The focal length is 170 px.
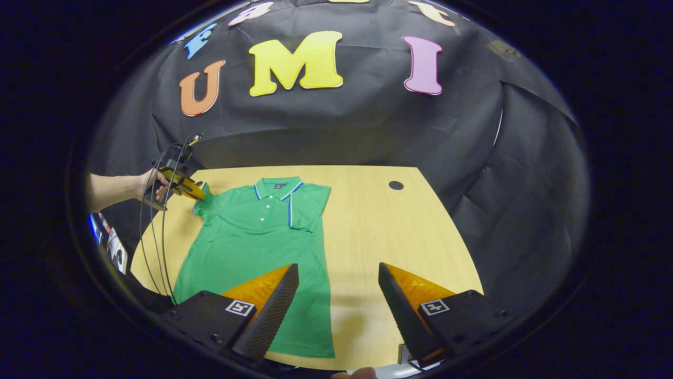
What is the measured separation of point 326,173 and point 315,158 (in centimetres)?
9.2

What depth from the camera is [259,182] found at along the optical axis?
1.889 feet

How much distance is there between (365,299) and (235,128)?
76.8 cm

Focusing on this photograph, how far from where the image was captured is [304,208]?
476mm

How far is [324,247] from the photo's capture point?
368 millimetres

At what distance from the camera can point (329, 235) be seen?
401 mm

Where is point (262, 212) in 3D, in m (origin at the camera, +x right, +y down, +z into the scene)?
(-0.221, 0.061, 0.462)

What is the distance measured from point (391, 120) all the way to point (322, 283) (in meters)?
0.609

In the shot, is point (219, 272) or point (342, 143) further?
point (342, 143)

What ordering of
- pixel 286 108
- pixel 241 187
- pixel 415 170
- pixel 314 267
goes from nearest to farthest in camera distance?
pixel 314 267
pixel 286 108
pixel 241 187
pixel 415 170

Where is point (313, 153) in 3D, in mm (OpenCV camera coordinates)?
(-96, -183, 657)

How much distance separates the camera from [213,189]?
55.8 cm

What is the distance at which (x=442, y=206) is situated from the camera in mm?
480

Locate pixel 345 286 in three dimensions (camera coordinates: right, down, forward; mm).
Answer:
(17, 204, 287)

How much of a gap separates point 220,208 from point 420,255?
0.607 m

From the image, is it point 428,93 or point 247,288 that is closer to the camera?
point 247,288

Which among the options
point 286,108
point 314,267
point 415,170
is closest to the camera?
point 314,267

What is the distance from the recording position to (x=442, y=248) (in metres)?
0.346

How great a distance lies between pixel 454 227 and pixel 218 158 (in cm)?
99.6

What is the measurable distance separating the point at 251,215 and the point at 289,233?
149mm

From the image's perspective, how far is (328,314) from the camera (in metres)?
0.232

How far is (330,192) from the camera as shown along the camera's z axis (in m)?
0.547

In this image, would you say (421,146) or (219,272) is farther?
(421,146)
